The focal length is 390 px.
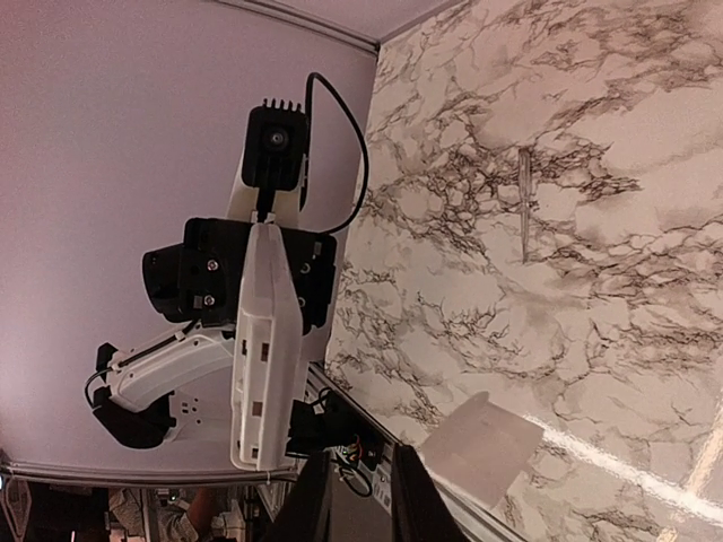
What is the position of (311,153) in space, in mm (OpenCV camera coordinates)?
(-86, -239, 782)

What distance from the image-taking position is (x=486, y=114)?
46.7 cm

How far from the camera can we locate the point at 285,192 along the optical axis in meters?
0.24

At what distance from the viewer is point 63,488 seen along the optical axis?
67.3 centimetres

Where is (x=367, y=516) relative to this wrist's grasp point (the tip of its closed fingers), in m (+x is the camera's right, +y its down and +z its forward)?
(0.024, 0.382, 0.492)

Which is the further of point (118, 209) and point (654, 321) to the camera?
point (118, 209)

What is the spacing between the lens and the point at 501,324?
1.378ft

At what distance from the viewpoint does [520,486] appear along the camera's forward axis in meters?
0.35

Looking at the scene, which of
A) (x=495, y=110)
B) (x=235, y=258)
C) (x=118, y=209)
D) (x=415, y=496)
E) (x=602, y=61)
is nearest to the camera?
(x=415, y=496)

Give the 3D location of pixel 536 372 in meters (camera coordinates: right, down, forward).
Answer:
(0.192, 0.109, 0.369)

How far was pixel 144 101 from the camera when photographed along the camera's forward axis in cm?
61.8

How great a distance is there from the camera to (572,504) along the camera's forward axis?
0.29 meters

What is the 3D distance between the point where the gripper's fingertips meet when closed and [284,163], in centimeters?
18.1

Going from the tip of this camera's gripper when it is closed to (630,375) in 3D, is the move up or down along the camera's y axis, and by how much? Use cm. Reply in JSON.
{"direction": "down", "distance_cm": 4.4}

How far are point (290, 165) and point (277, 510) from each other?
3.566 ft

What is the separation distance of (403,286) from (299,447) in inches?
12.36

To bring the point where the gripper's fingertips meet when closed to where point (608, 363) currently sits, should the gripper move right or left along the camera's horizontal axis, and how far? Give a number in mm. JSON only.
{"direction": "right", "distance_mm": 232}

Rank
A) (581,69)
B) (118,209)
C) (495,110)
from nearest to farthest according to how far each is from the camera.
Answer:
(581,69)
(495,110)
(118,209)

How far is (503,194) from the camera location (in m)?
0.44

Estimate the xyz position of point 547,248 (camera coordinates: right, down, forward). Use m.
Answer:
(0.205, -0.020, 0.375)

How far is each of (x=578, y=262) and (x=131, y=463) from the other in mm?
898

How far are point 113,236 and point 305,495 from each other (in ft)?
2.36

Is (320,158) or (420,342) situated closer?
(420,342)

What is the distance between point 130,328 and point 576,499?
75.9cm

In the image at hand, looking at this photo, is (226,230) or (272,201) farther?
(272,201)

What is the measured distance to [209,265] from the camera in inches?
8.62

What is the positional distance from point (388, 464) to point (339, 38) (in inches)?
33.26
